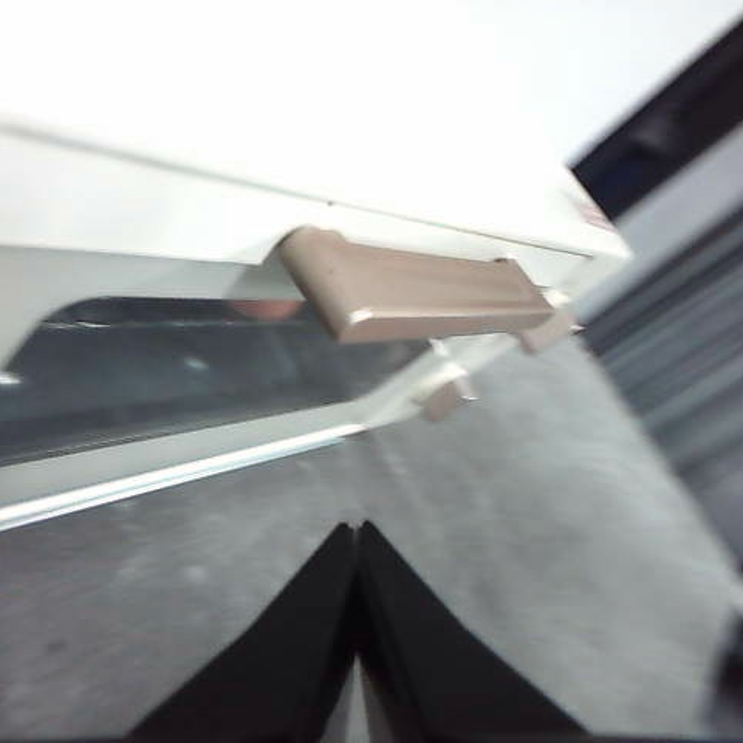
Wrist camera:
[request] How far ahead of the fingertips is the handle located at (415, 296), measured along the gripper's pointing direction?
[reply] 70mm
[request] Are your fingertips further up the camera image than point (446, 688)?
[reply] Yep
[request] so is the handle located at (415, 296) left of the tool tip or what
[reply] Nope
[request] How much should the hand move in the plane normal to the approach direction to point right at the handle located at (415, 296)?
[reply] 14mm right and 26mm up
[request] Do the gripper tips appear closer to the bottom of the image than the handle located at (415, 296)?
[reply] Yep
